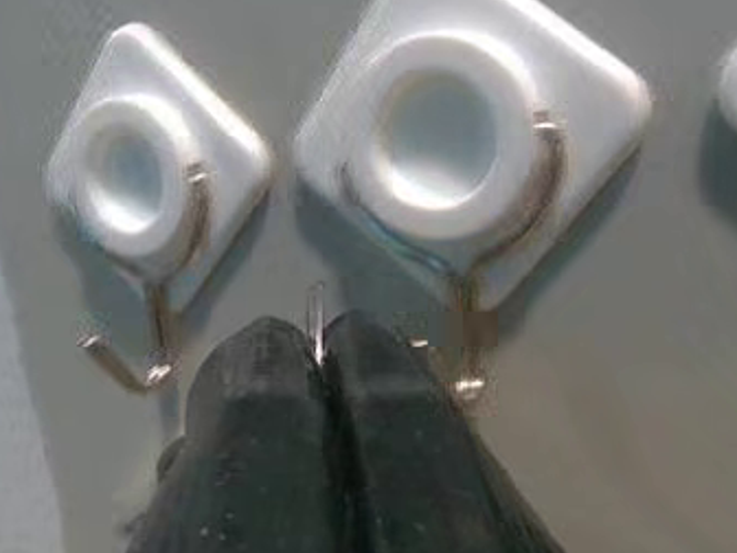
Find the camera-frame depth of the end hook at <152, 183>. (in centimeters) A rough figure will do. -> 16cm.
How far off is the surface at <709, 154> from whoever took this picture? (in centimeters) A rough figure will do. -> 12cm.
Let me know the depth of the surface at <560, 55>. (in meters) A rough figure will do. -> 0.12m.
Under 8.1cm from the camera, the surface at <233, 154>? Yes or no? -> No.
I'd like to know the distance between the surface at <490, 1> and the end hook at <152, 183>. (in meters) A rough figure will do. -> 0.07m.
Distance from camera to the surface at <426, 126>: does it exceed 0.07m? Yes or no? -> Yes.
